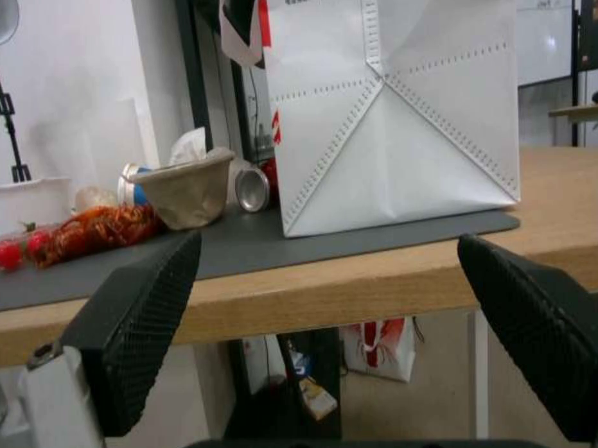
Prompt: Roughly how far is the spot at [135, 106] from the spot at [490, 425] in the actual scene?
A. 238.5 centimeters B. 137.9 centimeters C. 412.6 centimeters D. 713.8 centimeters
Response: B

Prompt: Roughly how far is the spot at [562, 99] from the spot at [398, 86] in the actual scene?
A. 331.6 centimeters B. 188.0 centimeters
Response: A

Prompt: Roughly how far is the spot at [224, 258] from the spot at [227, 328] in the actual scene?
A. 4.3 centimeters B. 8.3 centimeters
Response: B

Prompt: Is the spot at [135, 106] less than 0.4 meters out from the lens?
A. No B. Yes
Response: A

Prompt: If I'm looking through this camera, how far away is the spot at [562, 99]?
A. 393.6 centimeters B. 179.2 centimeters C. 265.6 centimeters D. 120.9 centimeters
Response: C

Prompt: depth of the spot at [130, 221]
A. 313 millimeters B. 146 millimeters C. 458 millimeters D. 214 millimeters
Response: C

